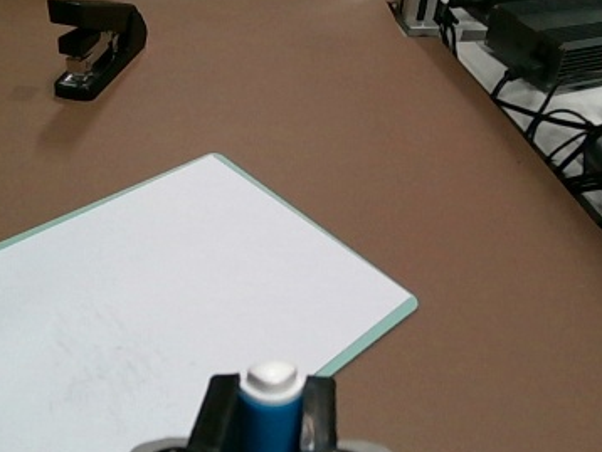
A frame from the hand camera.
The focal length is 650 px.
Question: Say how much deeper the surface at [390, 190] sits than the surface at [214, 451]. (in inches)
Answer: 15.6

Question: Say how much deeper the surface at [537, 116] sits than the surface at [153, 281]. (in inches)
Answer: 6.5

Question: Say how much deeper the surface at [485, 78] sits than the surface at [278, 333]. (in inches)
Answer: 12.0

Question: How much distance separates the camera from the surface at [350, 227], in inches?
Answer: 19.1

Question: I'd like to know the distance between the surface at [350, 227] and the surface at [537, 116]. (in inches)
Answer: 9.3

